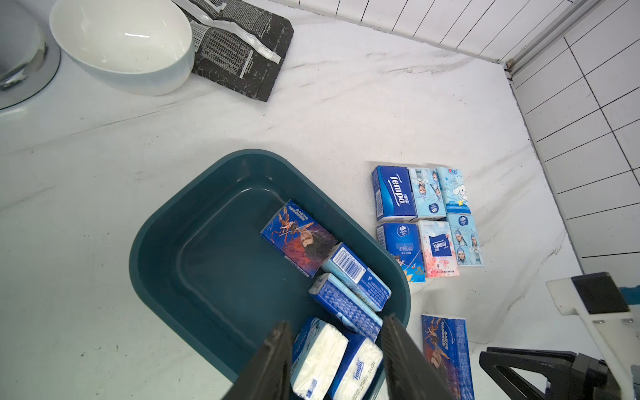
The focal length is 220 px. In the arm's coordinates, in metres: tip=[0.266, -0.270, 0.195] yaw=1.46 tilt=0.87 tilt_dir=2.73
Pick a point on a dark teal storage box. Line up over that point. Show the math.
Dark teal storage box: at (225, 259)
Spot straight below the gripper: (278, 304)
Gap right in the image ≈ -0.060 m
Gap up in the image ≈ 0.044 m
Image right, in the arm's axes = (cos(yaw), sin(yaw)) = (cos(1.46), sin(1.46)) = (0.111, 0.994)
Image up, in the arm's axes = (-sin(yaw), cos(yaw)) = (-0.994, 0.111)
Move = gap right · image right + gap up · image up = -0.060 · (0.111, 0.994) + 0.044 · (-0.994, 0.111) = (-0.050, -0.055) m
Target = tip + move = (0.266, -0.270) + (-0.050, -0.055) = (0.216, -0.325) m
Distance to move = √((-0.050)² + (-0.055)²) = 0.074 m
Lined up before the move (within 0.02 m)? 0.074 ≥ 0.02, so no
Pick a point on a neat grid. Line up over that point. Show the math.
Neat grid: at (427, 222)
Spot straight below the gripper: (278, 304)
Gap right in the image ≈ 0.195 m
Gap up in the image ≈ 0.096 m
Image right, in the arm's axes = (cos(yaw), sin(yaw)) = (cos(1.46), sin(1.46)) = (0.111, 0.994)
Image up, in the arm's axes = (-sin(yaw), cos(yaw)) = (-0.994, 0.111)
Move = gap right · image right + gap up · image up = 0.195 · (0.111, 0.994) + 0.096 · (-0.994, 0.111) = (-0.074, 0.204) m
Target = tip + move = (0.266, -0.270) + (-0.074, 0.204) = (0.192, -0.066) m
Distance to move = √((-0.074)² + 0.204²) = 0.217 m
Lined up before the move (within 0.02 m)? 0.217 ≥ 0.02, so no
